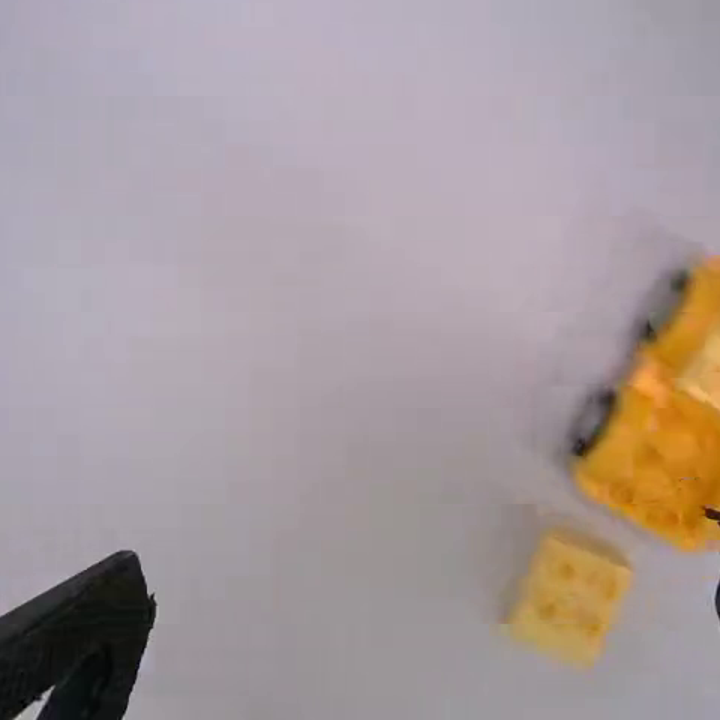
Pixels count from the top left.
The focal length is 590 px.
**Question:** Quick check: width of the small loose brick? In cm, please.
**Answer:** About 3.4 centimetres

**Question:** Tell me the distance from the camera to the small loose brick. In cm, please.
**Answer:** About 20.7 centimetres

**Question:** What's the distance between the small loose brick seen at x=572, y=599 and the orange-yellow car seen at x=672, y=456? In cm, please.
**Answer:** About 6.2 centimetres

